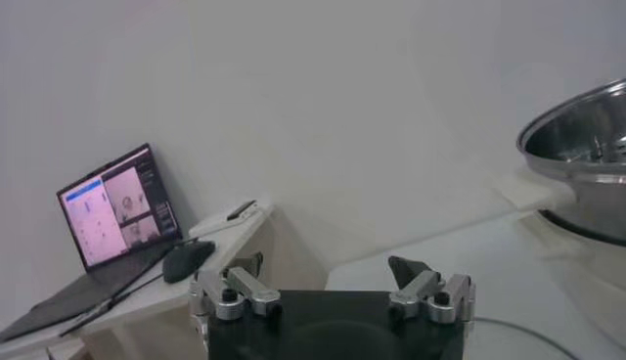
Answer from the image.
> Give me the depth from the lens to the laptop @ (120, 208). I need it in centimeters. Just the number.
86.7
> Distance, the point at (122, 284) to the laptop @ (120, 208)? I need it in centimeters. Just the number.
31.3
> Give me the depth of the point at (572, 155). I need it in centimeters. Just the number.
40.2
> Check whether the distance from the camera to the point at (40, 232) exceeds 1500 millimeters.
no
